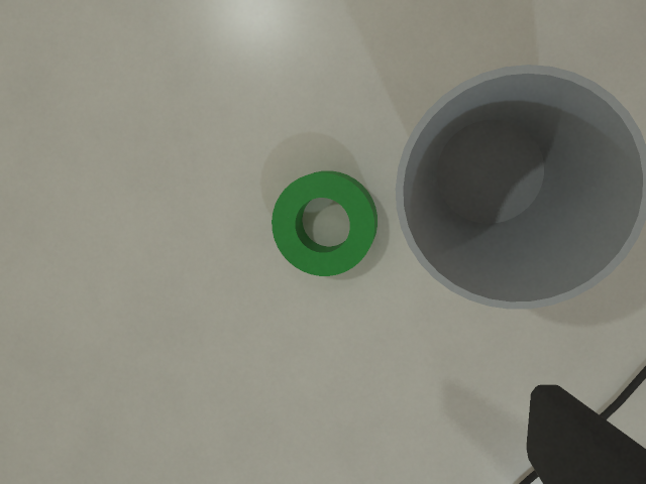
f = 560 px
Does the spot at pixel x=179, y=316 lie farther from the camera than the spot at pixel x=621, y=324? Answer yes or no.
yes
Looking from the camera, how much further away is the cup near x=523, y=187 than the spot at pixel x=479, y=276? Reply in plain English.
Relative to the camera, the cup near x=523, y=187 is deeper than the spot at pixel x=479, y=276 by 7.3 centimeters.
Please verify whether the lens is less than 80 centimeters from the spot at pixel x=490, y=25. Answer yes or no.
yes
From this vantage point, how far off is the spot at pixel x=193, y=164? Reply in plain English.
The picture puts the spot at pixel x=193, y=164 at a depth of 35.1 centimeters.
